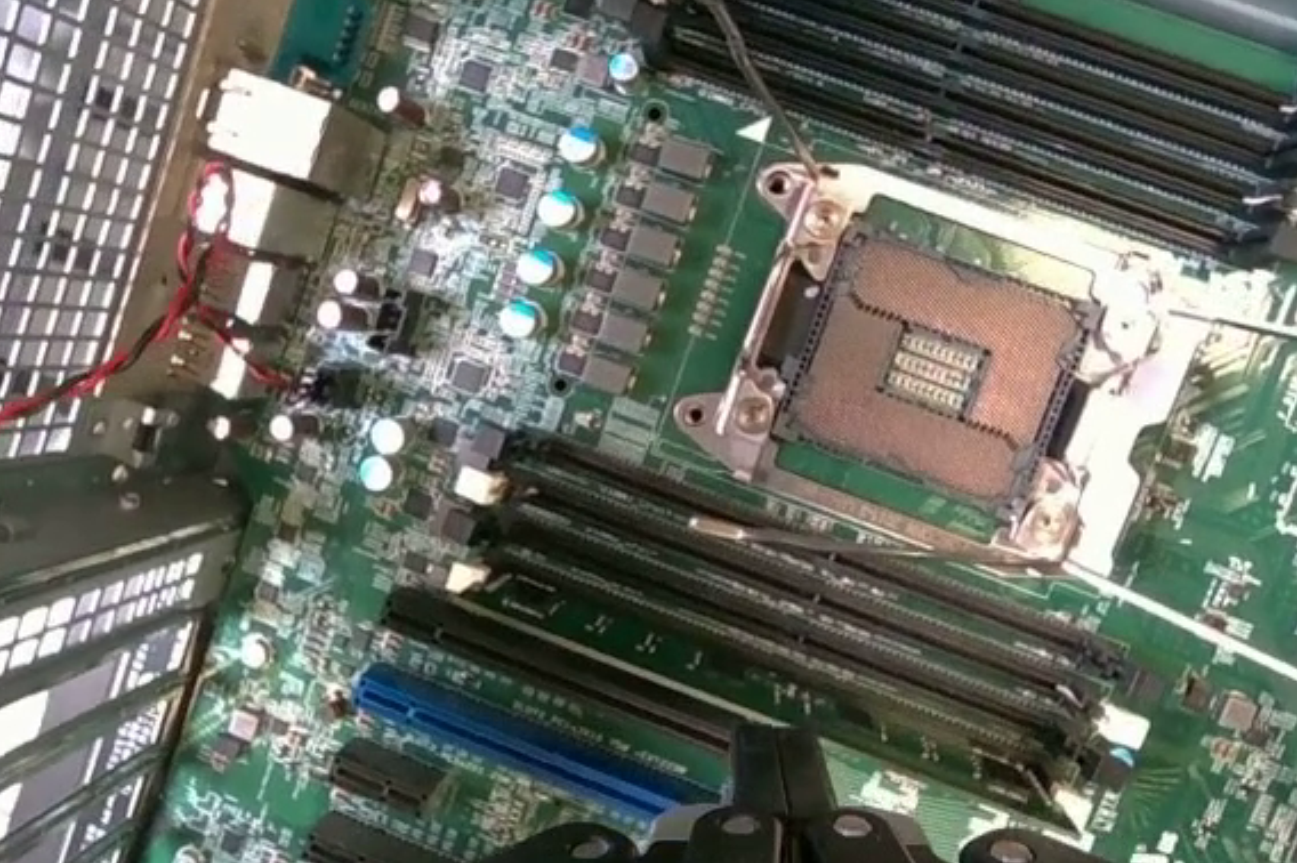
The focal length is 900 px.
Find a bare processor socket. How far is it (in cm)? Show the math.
Pixel: (939, 366)
Edges: (760, 298), (1141, 433)
Size in the image = √((1141 - 760)² + (433 - 298)²) = 404 px
True size ≈ 8.7 cm
Distance = focal length × true size / size in the image = 900 × 8.7 / 404 = 19.4 cm
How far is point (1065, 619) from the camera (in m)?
0.206
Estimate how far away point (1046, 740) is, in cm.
20.4
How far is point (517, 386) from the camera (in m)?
0.215
